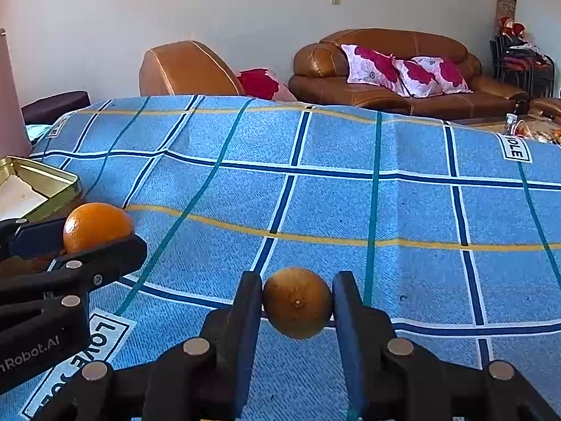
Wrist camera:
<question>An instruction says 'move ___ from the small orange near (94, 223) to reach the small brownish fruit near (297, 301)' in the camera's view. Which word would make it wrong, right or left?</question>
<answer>Left</answer>
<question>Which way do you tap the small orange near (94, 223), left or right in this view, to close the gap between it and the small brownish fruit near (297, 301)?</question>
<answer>Right</answer>
